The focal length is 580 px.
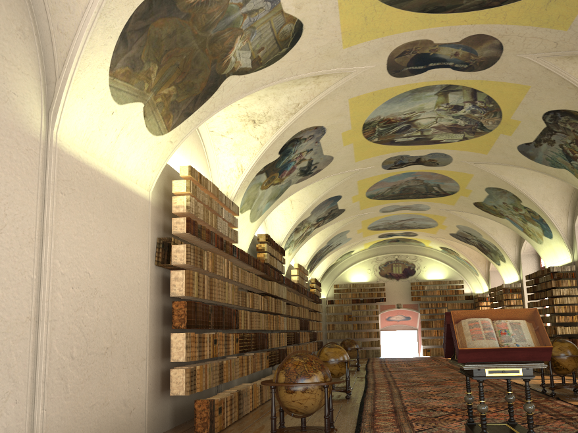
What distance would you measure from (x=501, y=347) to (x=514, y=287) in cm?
2196

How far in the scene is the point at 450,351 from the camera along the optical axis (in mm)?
9427

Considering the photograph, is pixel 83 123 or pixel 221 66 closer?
pixel 83 123

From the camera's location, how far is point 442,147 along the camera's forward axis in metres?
18.7

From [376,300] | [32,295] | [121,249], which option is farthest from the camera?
[376,300]

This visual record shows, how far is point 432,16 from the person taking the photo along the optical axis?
11.0 m

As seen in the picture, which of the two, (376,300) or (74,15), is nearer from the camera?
(74,15)

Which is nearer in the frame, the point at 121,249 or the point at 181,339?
the point at 121,249

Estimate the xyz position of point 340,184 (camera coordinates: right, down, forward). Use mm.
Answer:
(1852, -1154, 21154)

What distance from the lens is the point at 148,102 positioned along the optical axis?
9.01 metres

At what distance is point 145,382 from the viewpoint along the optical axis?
957cm

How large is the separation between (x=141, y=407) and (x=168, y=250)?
3.04 m

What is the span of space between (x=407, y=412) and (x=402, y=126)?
27.2 feet

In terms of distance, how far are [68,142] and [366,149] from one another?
1188 centimetres

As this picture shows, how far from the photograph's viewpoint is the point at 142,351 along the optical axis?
950 centimetres

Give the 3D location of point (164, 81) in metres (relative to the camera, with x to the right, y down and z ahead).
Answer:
(-1.90, -2.07, 9.05)

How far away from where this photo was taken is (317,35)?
10.8 m

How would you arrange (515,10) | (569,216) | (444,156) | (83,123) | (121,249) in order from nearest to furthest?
1. (83,123)
2. (121,249)
3. (515,10)
4. (444,156)
5. (569,216)

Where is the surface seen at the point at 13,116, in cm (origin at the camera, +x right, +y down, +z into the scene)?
(-304, -110, 656)

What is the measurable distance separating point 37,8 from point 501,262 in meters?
27.7

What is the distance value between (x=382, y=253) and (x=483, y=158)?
20.7 meters

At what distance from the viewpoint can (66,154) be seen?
746cm

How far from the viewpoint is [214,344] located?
1174 cm
